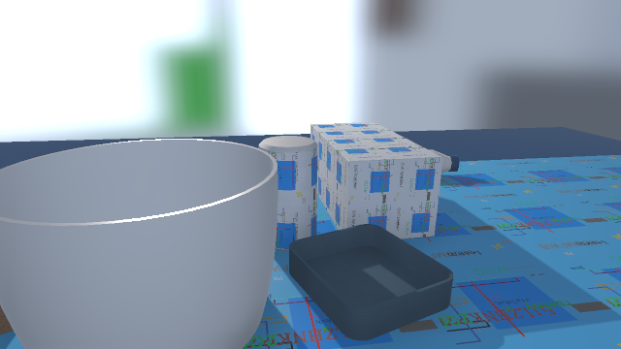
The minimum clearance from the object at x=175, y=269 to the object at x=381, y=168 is 4.4 in.
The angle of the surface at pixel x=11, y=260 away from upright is 2 degrees.
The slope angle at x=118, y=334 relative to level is 84 degrees.
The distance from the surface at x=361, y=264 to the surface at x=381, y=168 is 4.3 in.
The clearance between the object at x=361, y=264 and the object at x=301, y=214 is 0.9 in.
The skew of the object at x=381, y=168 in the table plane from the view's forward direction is 11 degrees.
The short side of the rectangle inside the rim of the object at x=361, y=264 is 4.3 in.
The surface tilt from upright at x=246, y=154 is 0 degrees.
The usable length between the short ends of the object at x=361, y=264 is 4.9 in.
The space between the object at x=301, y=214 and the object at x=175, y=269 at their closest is 1.5 in.
